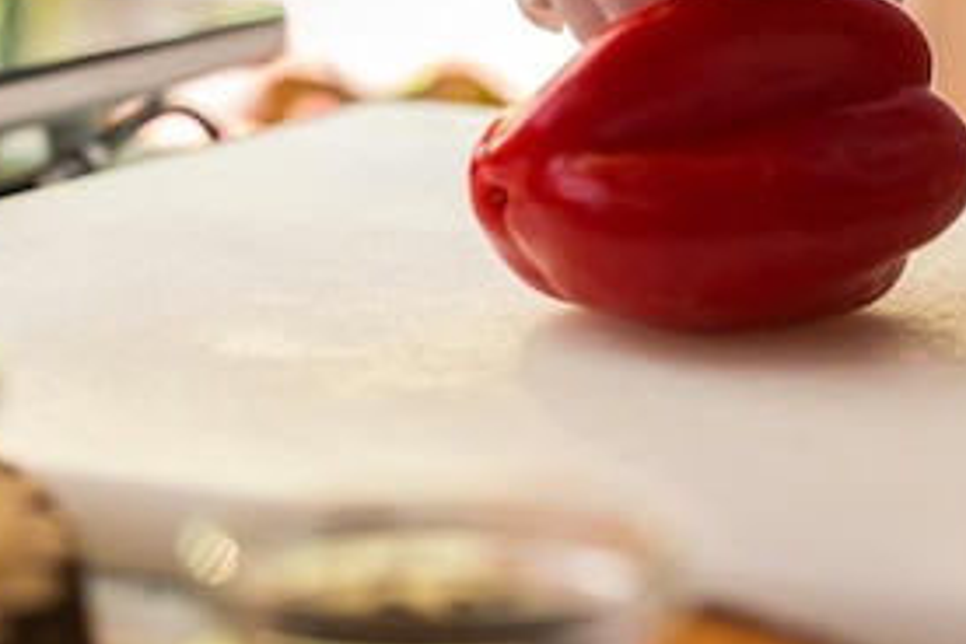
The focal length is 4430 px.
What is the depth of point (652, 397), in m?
0.915
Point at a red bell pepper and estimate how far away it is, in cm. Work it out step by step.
Position in the image: (729, 159)
Edges: (474, 208), (960, 117)
Size in the image = √((960 − 474)² + (208 − 117)²) = 494 px
Physical size ≈ 10.8 cm
Depth = focal length × physical size / size in the image = 4430 × 10.8 / 494 = 96.9 cm
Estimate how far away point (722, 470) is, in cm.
86.4
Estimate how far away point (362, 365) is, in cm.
93.6
